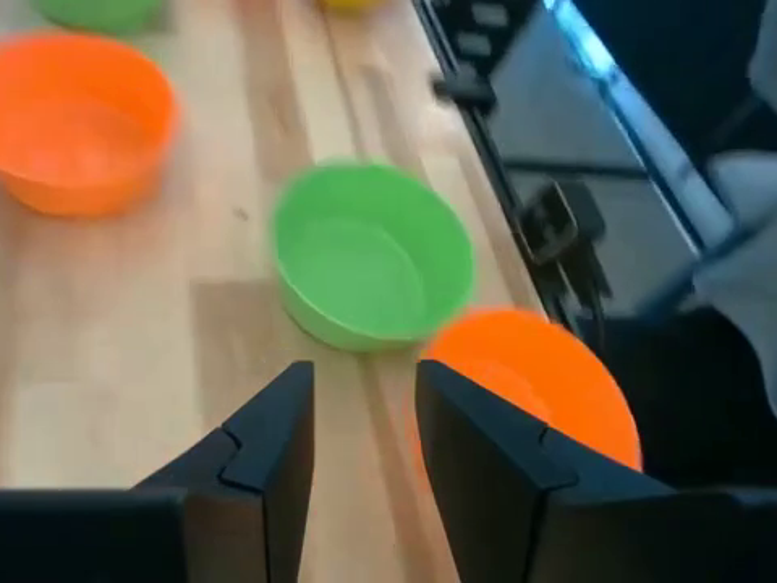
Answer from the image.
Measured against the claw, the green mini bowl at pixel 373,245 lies right.
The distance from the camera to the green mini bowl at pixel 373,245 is 35 cm.
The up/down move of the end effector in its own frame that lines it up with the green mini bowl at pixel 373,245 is 3 cm down.
